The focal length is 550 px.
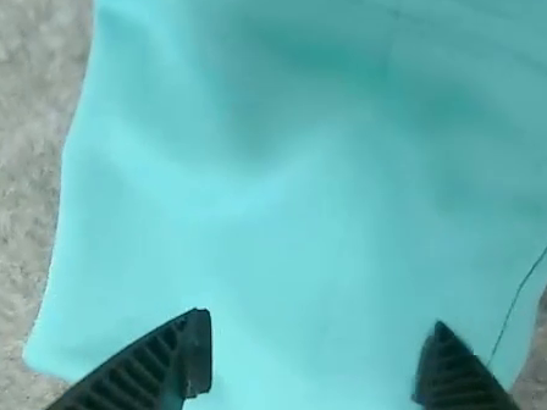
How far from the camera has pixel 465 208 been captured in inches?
6.34

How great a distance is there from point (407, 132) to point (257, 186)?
0.152 feet

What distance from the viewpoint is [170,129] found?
170 mm

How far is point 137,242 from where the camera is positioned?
186 mm

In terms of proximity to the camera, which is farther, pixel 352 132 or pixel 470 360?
pixel 352 132

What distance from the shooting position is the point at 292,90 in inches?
6.43

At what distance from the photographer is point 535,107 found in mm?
155

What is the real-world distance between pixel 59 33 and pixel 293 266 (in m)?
0.107

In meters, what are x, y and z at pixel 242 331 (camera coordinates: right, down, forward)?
(-0.010, 0.042, 0.178)

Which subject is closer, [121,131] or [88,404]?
[88,404]

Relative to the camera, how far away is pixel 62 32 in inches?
7.13

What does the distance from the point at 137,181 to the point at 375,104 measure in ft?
0.261

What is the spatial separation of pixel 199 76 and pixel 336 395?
113mm

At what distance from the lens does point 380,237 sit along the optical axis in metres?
0.166

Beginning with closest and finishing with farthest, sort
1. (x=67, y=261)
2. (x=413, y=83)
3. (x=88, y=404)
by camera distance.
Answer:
1. (x=88, y=404)
2. (x=413, y=83)
3. (x=67, y=261)

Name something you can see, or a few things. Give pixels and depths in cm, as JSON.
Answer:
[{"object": "seemingly folded teal shirt", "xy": [313, 142], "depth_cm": 16.5}]

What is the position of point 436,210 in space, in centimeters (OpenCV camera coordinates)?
(4.7, 0.2, 16.2)

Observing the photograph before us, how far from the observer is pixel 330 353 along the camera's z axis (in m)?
0.177
